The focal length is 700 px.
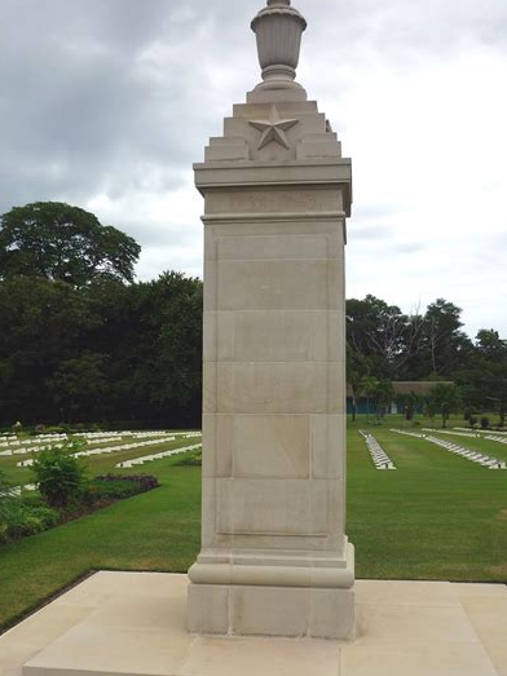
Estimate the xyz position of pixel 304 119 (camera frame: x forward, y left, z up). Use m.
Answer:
(6.85, -0.50, 2.13)

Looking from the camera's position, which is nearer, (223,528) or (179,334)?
(223,528)

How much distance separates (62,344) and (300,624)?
1951 inches

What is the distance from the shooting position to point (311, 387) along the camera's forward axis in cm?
653

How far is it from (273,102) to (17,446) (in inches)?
1105

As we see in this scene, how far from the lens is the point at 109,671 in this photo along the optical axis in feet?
17.9

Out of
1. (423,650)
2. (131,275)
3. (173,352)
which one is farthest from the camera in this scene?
(131,275)

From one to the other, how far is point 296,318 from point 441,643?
314cm

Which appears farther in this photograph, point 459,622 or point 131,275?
point 131,275

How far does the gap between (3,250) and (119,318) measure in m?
16.2

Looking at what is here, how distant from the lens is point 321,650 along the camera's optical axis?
5.94 metres

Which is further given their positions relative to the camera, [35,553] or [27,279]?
[27,279]

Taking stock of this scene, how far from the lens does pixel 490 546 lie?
1091 centimetres

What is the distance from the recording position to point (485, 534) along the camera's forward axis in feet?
39.0

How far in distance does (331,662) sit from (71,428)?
4433 centimetres

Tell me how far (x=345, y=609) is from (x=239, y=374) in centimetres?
232

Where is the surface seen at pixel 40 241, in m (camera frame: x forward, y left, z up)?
(63.86, 19.39, 8.84)

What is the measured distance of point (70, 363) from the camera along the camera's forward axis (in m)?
51.1

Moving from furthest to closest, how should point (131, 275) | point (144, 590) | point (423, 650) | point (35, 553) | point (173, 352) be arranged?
point (131, 275)
point (173, 352)
point (35, 553)
point (144, 590)
point (423, 650)

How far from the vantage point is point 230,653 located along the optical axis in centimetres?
587

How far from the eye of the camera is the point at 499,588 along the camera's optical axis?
8.43 meters

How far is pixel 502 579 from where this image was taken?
886cm

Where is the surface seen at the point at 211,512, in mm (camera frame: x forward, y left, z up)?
(6541, 395, -1640)
